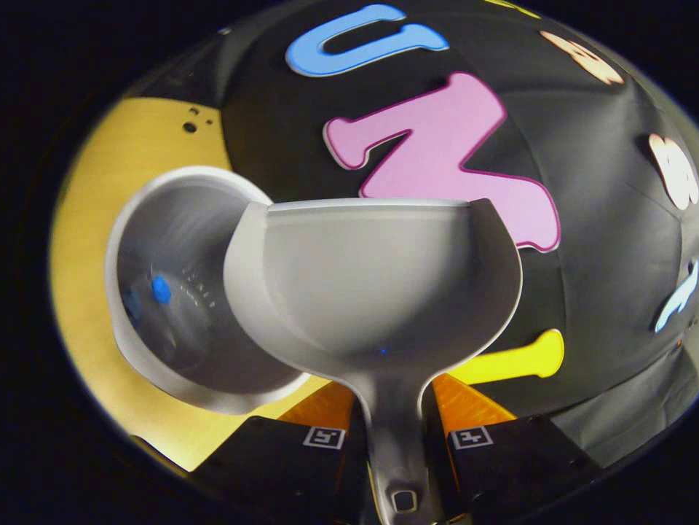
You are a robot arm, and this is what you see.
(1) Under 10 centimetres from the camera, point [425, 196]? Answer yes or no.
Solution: No
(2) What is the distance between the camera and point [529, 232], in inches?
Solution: 10.5 inches
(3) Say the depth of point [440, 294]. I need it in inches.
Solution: 5.8 inches
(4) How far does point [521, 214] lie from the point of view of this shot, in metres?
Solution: 0.263 metres
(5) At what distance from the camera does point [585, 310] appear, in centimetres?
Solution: 24.7 centimetres
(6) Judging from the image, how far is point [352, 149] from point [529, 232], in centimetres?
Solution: 31.0 centimetres
